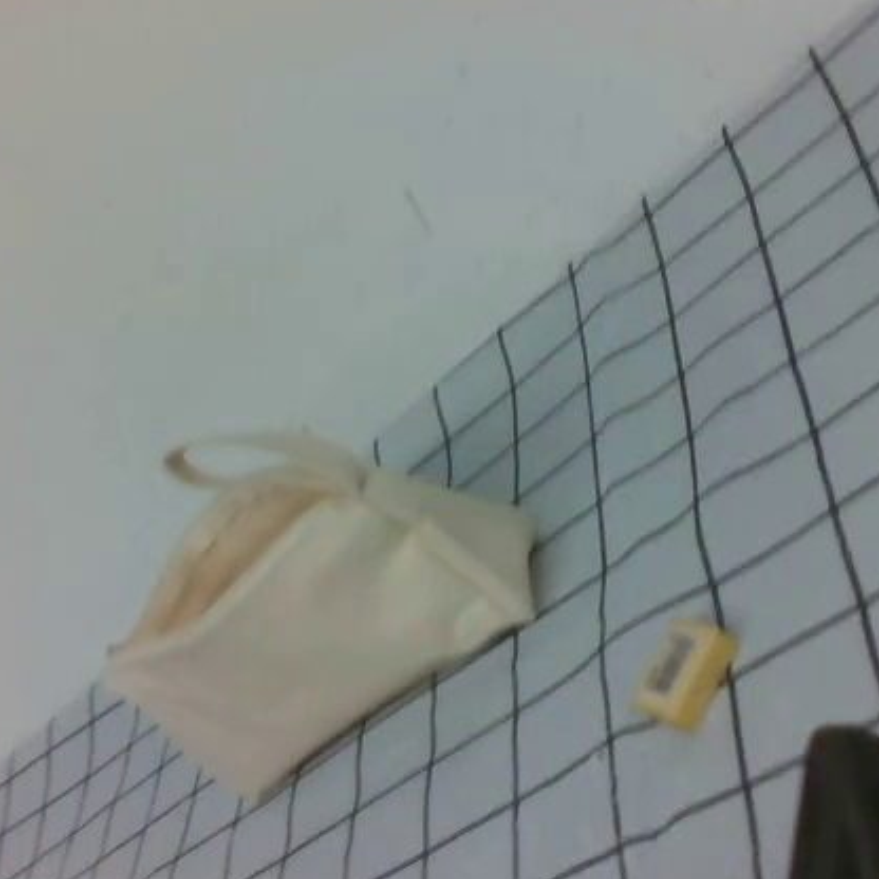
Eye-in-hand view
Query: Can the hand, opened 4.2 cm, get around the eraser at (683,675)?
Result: yes
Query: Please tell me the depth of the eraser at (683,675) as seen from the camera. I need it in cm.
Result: I'd estimate 42.0 cm.
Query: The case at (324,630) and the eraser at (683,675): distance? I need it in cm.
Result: Somewhere around 15.7 cm.
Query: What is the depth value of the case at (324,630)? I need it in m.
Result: 0.519 m, roughly.
